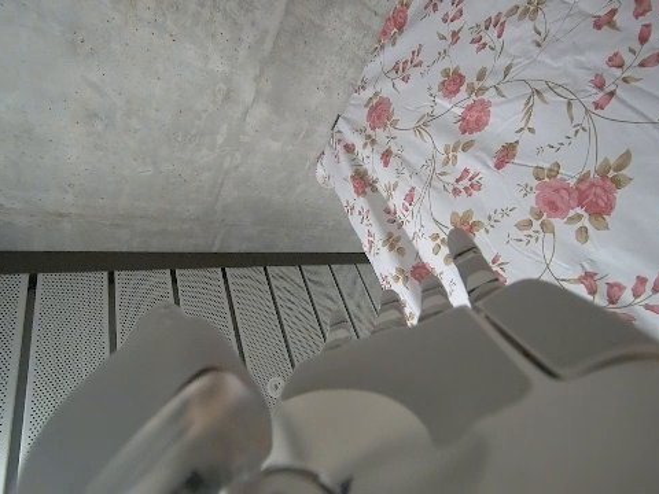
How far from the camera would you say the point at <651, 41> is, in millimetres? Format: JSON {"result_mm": 376}
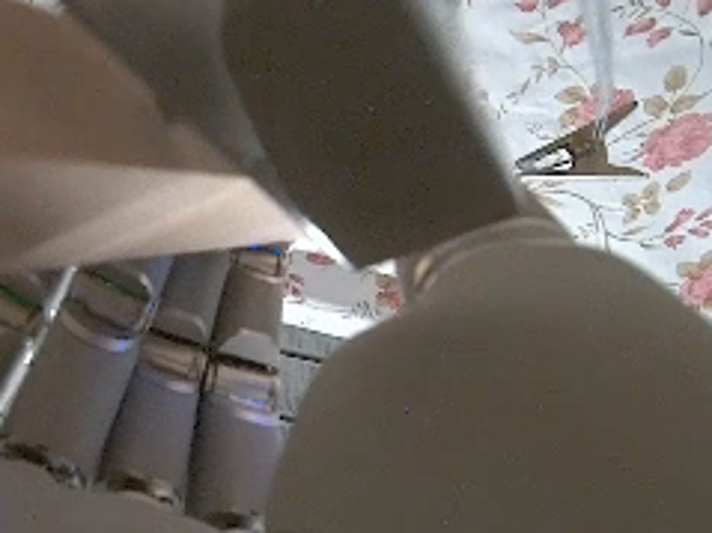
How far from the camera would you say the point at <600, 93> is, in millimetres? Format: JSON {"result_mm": 720}
